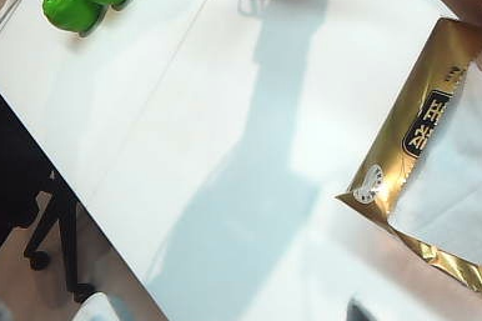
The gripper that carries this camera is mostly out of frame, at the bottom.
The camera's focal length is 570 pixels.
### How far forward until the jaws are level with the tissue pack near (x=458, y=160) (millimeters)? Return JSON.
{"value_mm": 178}

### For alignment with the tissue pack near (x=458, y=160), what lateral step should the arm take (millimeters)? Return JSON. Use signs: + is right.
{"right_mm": 124}

